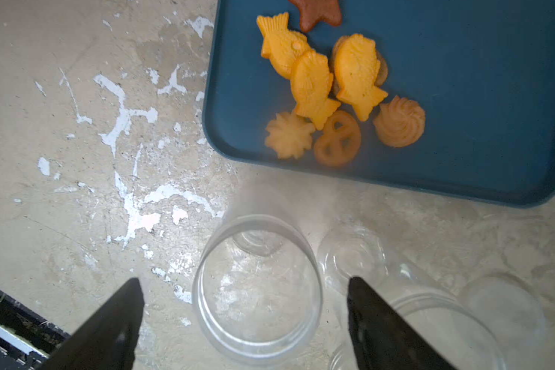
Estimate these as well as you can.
Could you check whether the gripper is right or left of the cookies at x=313, y=82 in this image?

left

Do the jaws appear to the left of the dark blue tray at x=488, y=43? Write 1 for yes and 0 for no.

1

